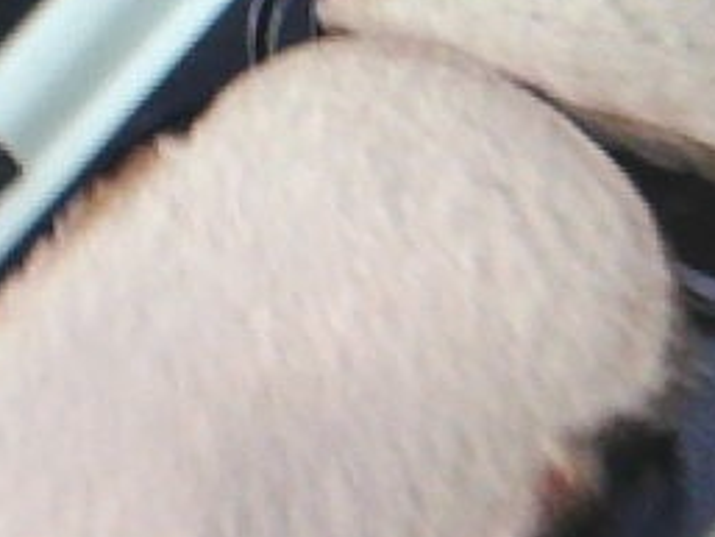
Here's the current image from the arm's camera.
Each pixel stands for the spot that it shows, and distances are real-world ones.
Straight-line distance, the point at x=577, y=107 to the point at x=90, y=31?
10.1 cm.
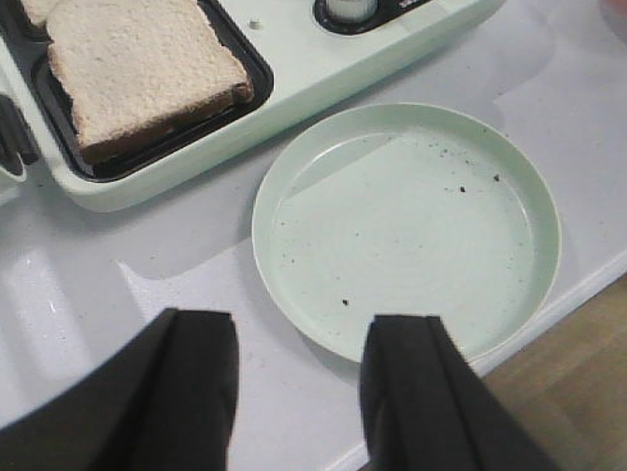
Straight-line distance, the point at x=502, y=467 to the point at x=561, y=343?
116.6 cm.
